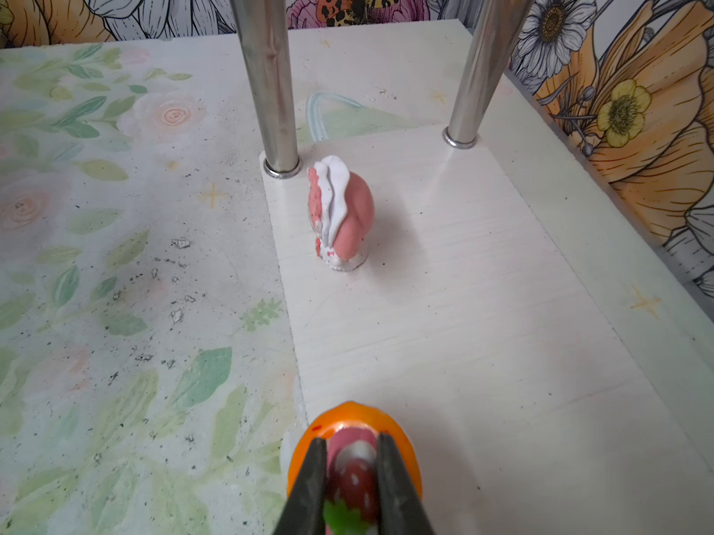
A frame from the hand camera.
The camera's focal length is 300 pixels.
Measured from the camera, is the point at x=602, y=478 farther than the point at x=555, y=26? Reply YES or NO.
NO.
Measured from the camera, is the point at x=193, y=344 farther than the point at x=371, y=135? Reply YES or NO.
NO.
Measured from the camera, is the point at x=545, y=408 farther than the point at x=77, y=356? Reply YES or NO.
NO.
Camera-to-point at x=262, y=283 range? Report lengths in centimetres. Use a full sentence.
The estimated depth of the point at x=262, y=283 from the camera is 26 cm.
In three-dimensional space, how far apart are the point at x=371, y=135 and the point at x=545, y=408? Report lengths in centimetres. Use a full sentence.
The direct distance between the point at x=371, y=135 and the point at x=545, y=408 works out to 23 cm.
Estimate the true distance between the point at x=262, y=283 and the point at x=555, y=26. Report lengths in centimetres. Use a full sentence.
The real-world distance between the point at x=262, y=283 and the point at x=555, y=26 is approximately 51 cm.
